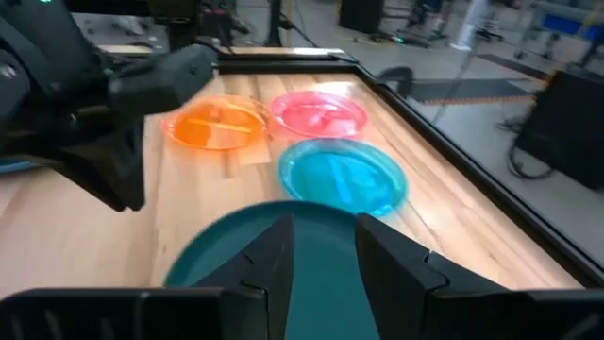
please estimate depth for the surface at x=374, y=99

0.59m.

Which object, the surface at x=453, y=75 or the surface at x=339, y=141, has more distance to the camera?

The surface at x=453, y=75.

Roughly how far is the surface at x=76, y=259 from the surface at x=320, y=25 in the actual scene?

4.57m.

